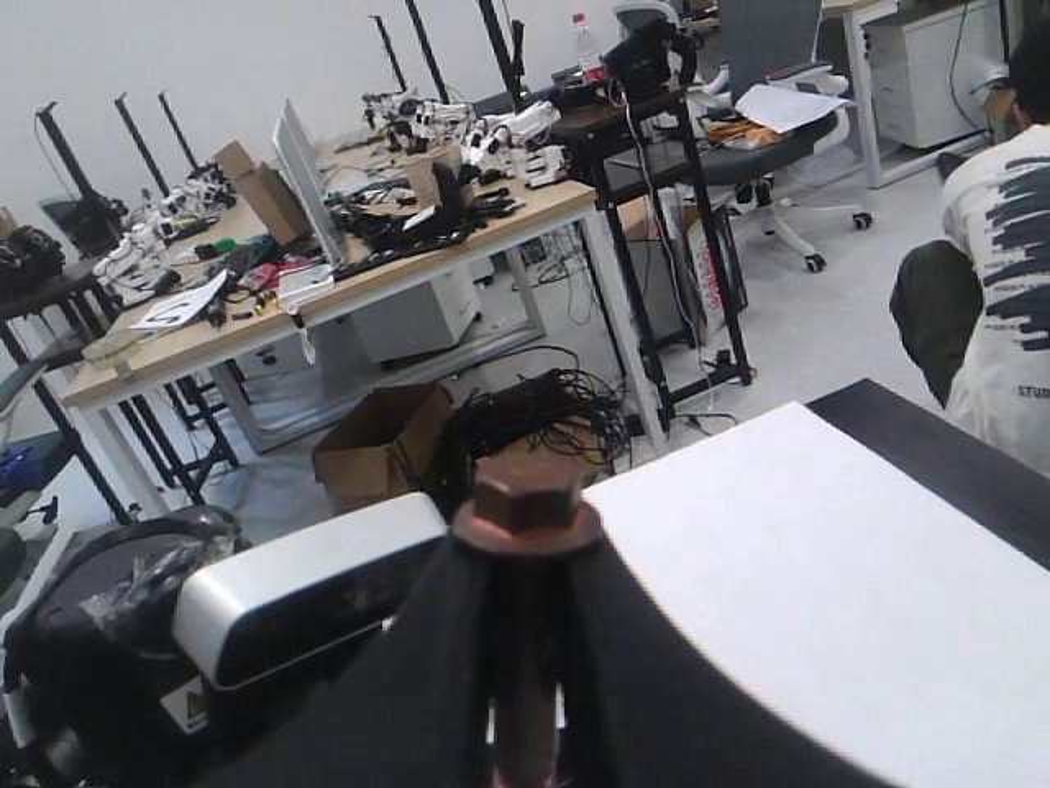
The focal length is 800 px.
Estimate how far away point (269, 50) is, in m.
4.333
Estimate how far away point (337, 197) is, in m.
2.596
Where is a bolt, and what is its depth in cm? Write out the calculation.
Location: (527, 493)
Edge pixels: (474, 495), (579, 495)
Span in the image = 579 − 474 = 105 px
Real span ≈ 1.4 cm
Distance from the camera = focal length × real span / span in the image = 800 × 1.4 / 105 = 10.7 cm
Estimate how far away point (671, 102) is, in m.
1.923
